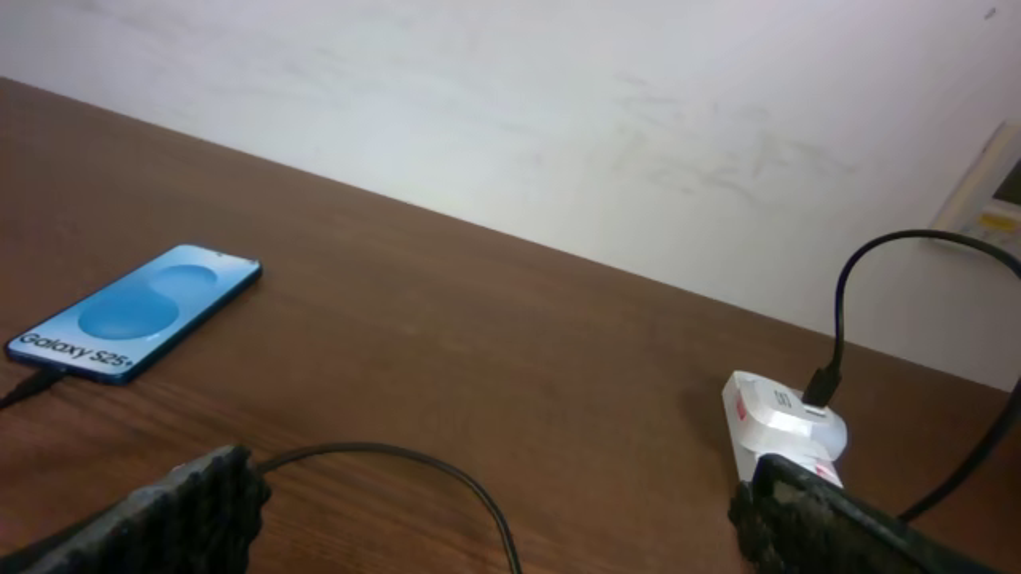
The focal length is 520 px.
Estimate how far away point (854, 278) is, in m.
0.57
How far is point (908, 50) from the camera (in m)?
0.48
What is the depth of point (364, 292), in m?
0.45
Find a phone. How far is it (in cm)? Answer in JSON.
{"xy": [118, 329], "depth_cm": 33.1}
